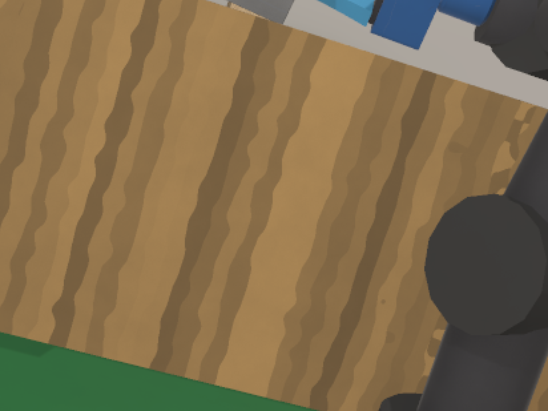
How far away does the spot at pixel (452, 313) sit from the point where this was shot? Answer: ~29.1 inches.
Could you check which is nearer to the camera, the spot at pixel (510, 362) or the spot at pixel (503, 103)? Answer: The spot at pixel (510, 362).
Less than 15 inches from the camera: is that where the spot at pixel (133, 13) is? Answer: No.
